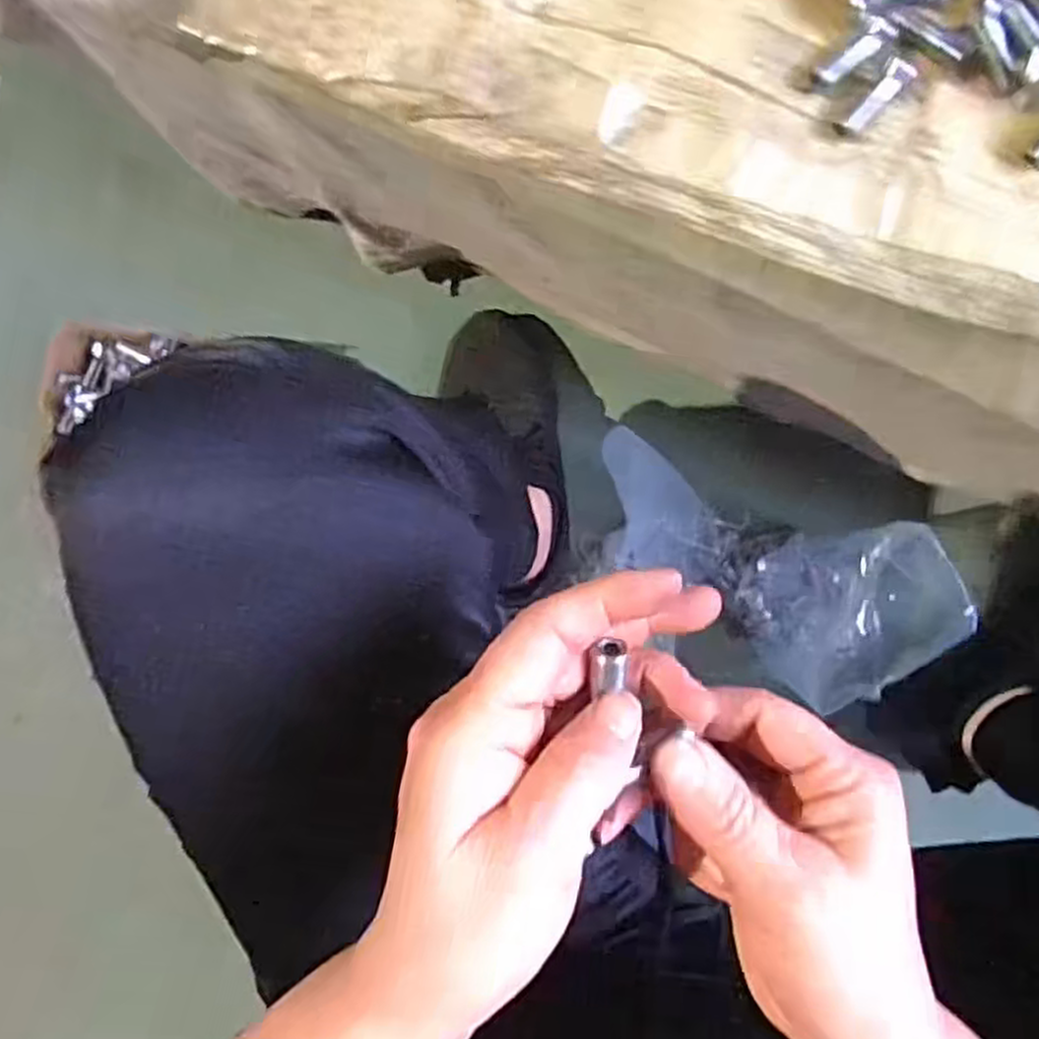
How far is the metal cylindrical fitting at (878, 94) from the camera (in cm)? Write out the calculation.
Edge pixels: (909, 63), (843, 136)
Physical size ≈ 4.2 cm
Apparent size = √((909 - 843)² + (136 - 63)²) = 98 px
Focal length ≈ 780 px
Depth = focal length · physical size / apparent size = 780 · 4.2 / 98 = 33.4 cm
